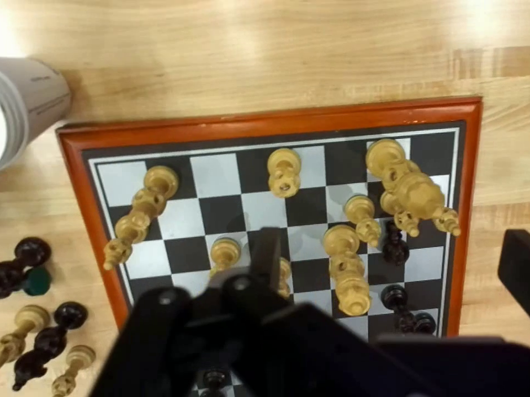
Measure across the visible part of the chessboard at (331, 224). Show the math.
Real size: about 37.0 cm
Edge pixels: (91, 242), (468, 215)
Size in pixels = sqrt((468 - 91)^2 + (242 - 215)^2) = 378 px
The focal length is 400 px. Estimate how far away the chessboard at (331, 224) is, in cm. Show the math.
Distance = focal length * real size / size in pixels = 400 * 37.0 / 378 = 39.2 cm
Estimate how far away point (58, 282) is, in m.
0.42
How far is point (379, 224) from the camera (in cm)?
40.3
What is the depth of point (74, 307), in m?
0.42
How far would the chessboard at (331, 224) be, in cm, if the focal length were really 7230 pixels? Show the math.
Distance = focal length * real size / size in pixels = 7230 * 37.0 / 378 = 707.7 cm
